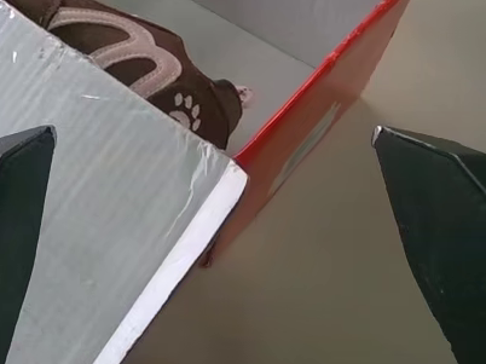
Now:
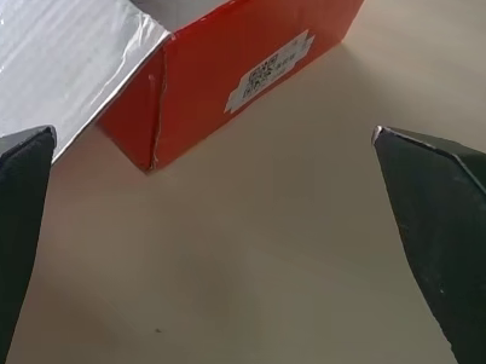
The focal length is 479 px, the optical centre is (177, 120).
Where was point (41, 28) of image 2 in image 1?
[100, 162]
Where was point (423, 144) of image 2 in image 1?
on the gripper
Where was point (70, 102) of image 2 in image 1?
[143, 239]
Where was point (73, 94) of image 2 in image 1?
[145, 231]
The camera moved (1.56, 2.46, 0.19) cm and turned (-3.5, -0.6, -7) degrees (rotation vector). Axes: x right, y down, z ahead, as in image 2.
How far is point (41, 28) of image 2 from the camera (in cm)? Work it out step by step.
Same point in image 1: (100, 162)
Lens distortion: small
With the camera's turn undone = (100, 162) rotated by (3.5, 0.6, 7) degrees = (103, 123)
Parallax in y = 123 - 28 = 95 px
Pixels from centre = 123 - 120 = 3 px
Depth = (focal length * move down - pixels from centre * move ahead) / parallax = (479 * 2.46 - 3 * 0.19) / 95 = (1178.34 - 0.57) / 95 = 1177.77 / 95 = 12.4 cm
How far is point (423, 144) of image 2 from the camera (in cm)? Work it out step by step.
Same point in image 1: it moves with the camera, so can't triangulate
Estimated depth ≈ 8.7 cm
